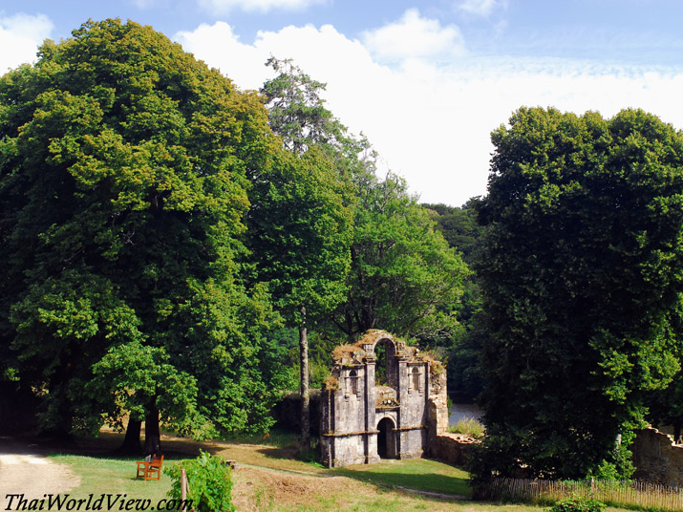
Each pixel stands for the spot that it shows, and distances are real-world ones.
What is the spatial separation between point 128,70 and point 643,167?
1916cm

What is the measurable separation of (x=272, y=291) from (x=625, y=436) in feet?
52.0

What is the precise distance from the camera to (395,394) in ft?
107

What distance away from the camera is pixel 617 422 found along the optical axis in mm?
20212

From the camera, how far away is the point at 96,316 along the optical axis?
21.7 metres

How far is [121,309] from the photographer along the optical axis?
2232 cm

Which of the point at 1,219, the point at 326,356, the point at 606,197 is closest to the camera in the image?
the point at 606,197

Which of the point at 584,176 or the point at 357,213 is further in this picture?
the point at 357,213

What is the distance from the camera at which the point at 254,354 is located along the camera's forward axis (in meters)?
26.8

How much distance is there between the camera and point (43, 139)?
76.6 ft

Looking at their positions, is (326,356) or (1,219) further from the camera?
(326,356)

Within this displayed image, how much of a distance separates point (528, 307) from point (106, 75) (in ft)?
61.1

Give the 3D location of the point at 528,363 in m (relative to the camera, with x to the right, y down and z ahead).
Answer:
(6.56, 3.77, 21.16)

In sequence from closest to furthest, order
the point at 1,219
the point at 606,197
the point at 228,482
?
the point at 228,482, the point at 606,197, the point at 1,219

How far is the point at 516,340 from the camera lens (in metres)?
21.1

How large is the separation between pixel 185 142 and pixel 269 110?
1397cm

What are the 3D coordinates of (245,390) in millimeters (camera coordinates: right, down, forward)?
(-4149, 5776, 26227)

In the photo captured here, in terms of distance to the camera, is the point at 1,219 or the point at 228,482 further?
the point at 1,219

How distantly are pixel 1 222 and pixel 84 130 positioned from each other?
5.71 meters

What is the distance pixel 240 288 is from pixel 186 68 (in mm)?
9484

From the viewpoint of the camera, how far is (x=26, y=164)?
77.9ft

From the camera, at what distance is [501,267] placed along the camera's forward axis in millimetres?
21874

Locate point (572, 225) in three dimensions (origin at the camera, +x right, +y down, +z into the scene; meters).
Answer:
(8.32, -1.08, 21.70)
